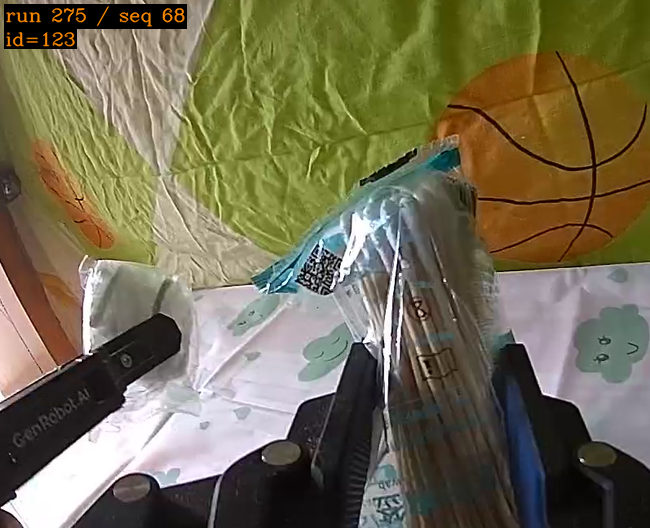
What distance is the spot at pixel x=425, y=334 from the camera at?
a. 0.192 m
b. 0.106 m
b
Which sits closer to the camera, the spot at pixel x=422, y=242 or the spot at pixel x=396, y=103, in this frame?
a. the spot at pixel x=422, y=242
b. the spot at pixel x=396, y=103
a
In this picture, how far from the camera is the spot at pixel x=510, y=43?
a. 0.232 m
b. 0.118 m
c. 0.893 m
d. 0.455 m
a
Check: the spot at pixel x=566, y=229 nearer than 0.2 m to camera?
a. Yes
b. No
b
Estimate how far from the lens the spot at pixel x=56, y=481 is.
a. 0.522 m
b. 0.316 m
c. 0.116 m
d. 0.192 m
b
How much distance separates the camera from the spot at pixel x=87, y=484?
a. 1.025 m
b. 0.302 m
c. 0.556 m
b
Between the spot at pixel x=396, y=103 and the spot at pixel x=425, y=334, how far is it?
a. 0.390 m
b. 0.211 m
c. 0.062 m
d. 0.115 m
b
